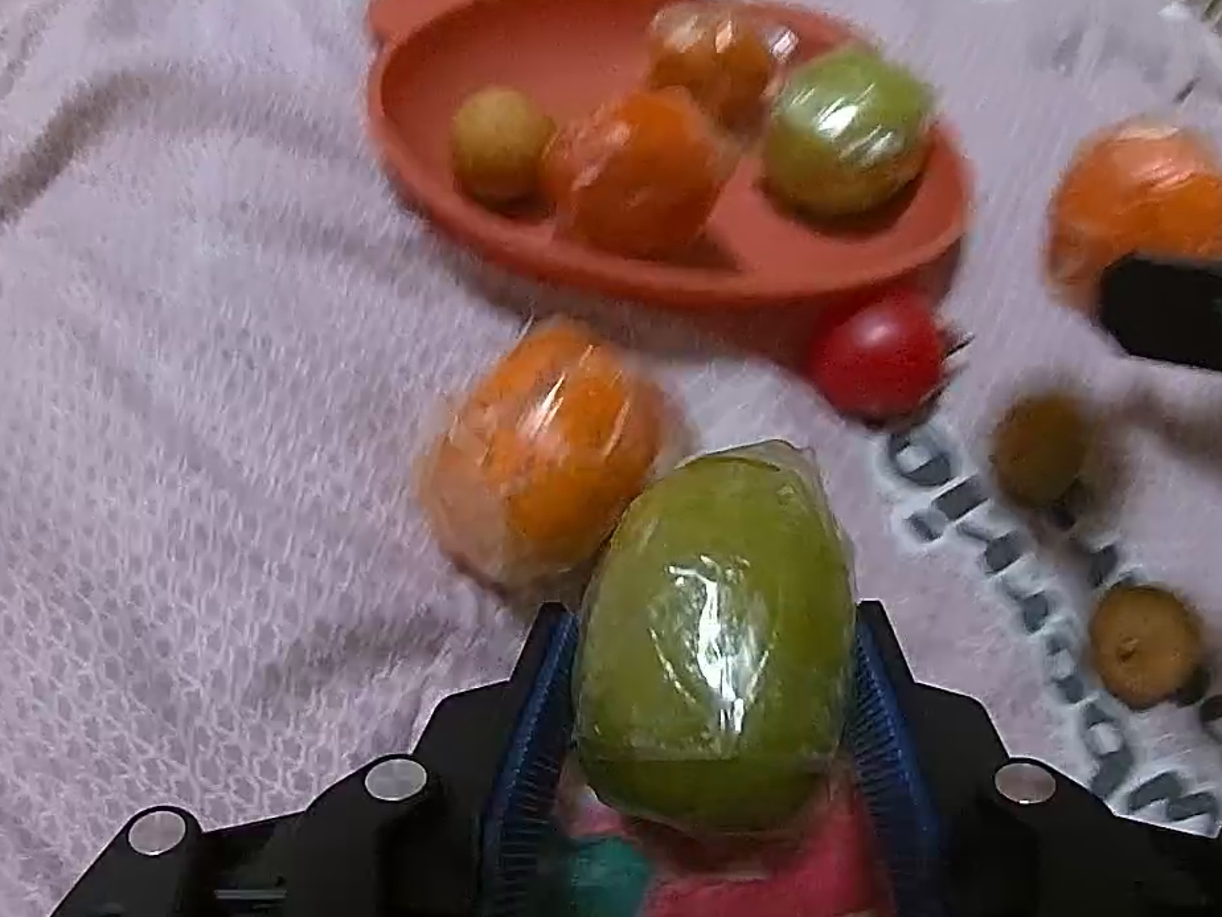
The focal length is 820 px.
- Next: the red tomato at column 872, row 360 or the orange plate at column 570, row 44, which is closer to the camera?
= red tomato
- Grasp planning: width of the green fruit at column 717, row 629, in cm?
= 3.5
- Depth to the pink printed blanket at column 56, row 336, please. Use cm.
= 12.4
